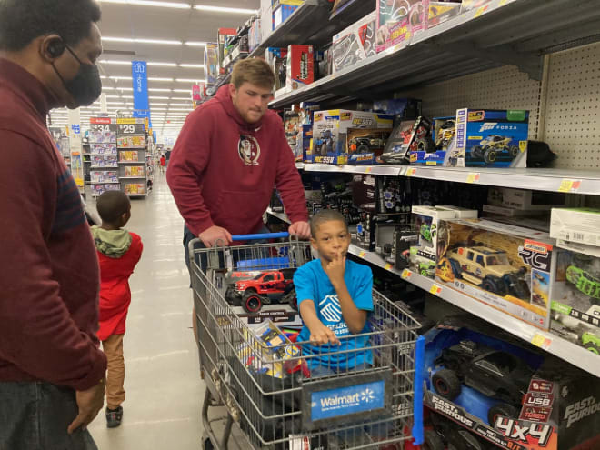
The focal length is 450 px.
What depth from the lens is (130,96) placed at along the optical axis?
24.7m

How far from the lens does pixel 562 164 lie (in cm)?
227

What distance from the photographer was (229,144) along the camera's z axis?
246cm

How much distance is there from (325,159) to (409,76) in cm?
82

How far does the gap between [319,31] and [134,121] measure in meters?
11.8

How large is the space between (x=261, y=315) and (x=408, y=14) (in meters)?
1.60

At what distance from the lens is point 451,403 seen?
2027 mm

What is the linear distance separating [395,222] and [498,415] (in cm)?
118

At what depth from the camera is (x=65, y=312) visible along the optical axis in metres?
0.98

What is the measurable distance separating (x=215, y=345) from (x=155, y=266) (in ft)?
14.2

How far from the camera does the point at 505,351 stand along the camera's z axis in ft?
6.84

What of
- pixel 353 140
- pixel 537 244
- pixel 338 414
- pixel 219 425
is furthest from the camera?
pixel 353 140

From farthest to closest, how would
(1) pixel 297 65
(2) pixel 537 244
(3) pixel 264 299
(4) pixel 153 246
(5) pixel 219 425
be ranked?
(4) pixel 153 246, (1) pixel 297 65, (5) pixel 219 425, (3) pixel 264 299, (2) pixel 537 244

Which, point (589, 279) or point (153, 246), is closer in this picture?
point (589, 279)

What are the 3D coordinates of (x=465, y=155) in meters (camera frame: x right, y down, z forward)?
(0.76, -0.32, 2.06)

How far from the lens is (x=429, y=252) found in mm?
2146

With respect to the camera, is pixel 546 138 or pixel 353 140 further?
pixel 353 140

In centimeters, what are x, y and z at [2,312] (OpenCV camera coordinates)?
(-60, 18, 89)

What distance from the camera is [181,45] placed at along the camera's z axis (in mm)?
13695

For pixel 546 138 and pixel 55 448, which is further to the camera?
pixel 546 138

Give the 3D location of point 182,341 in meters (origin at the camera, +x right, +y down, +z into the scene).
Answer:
(-0.98, 0.97, 3.69)

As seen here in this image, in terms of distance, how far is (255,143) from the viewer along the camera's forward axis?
257 cm

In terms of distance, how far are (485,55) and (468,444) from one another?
1.85 meters
